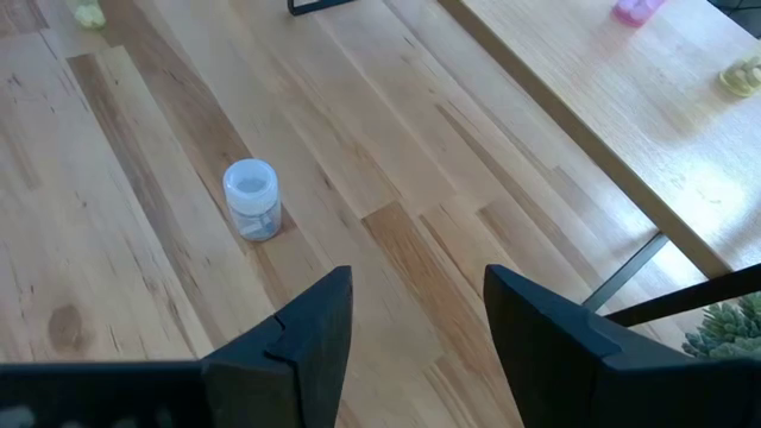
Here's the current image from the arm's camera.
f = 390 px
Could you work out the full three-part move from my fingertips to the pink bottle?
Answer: right: 0.146 m, up: 0.089 m, forward: 0.177 m
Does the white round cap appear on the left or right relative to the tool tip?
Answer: left
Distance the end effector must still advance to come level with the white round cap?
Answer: 0.137 m
